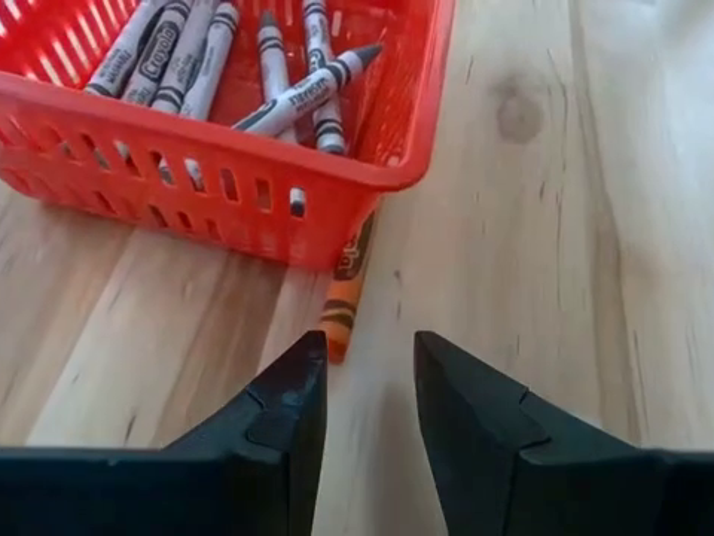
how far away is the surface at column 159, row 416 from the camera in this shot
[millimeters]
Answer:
The surface at column 159, row 416 is at a depth of 109 mm.
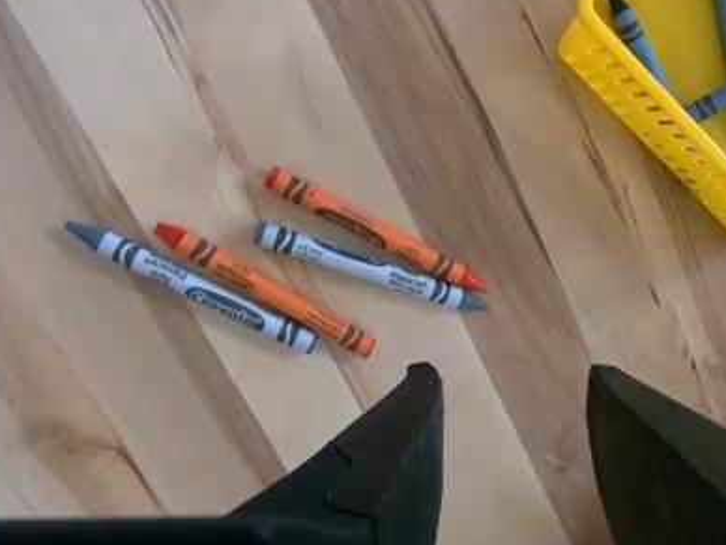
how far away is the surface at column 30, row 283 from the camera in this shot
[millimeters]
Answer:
The surface at column 30, row 283 is at a depth of 227 mm.
